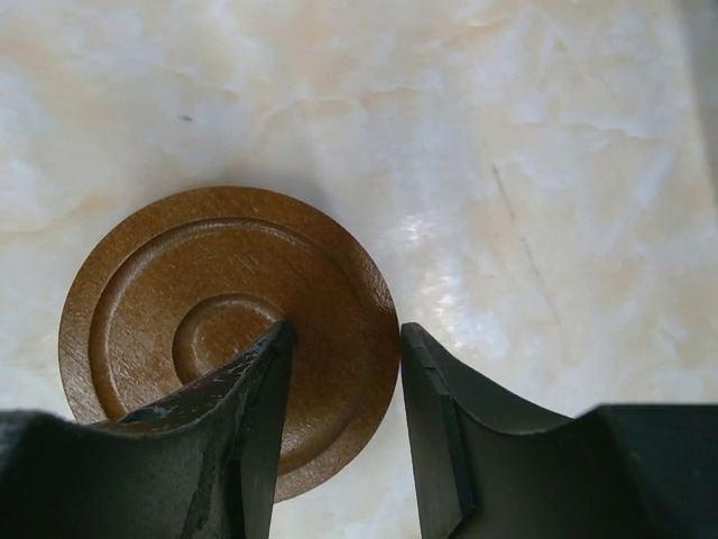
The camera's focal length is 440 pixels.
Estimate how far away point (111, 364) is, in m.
0.143
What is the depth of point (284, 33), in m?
0.142
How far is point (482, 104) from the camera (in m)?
0.153
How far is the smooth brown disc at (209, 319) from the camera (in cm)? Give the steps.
Physical size ≈ 10.9 cm
Edges: (82, 268), (391, 392)
Size in pixels = √((391 − 82)² + (392 − 268)²) = 333 px
Depth = focal length × physical size ÷ size in pixels = 440 × 10.9 ÷ 333 = 14.4 cm
